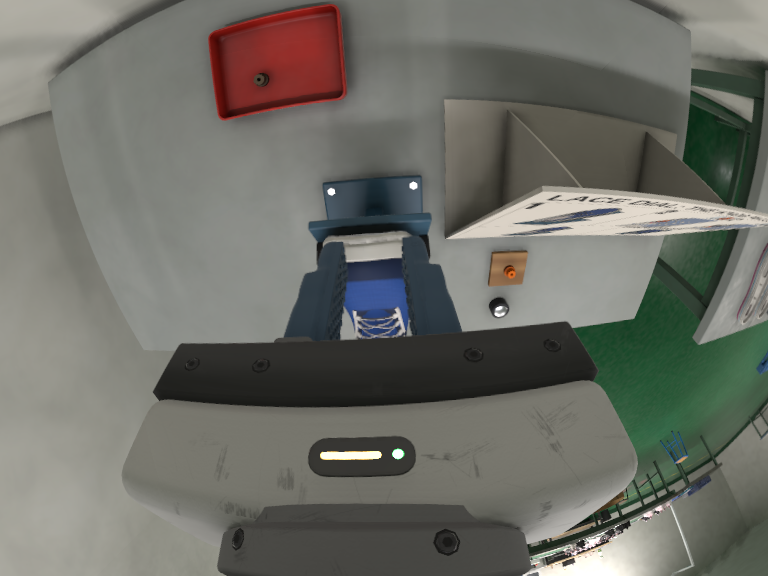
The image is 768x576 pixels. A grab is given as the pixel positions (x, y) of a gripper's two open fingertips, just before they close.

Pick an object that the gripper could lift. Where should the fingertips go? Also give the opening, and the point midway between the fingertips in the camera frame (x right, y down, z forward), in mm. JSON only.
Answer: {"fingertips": [[484, 312], [511, 298]], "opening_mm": 52, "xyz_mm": [191, 29, 515]}

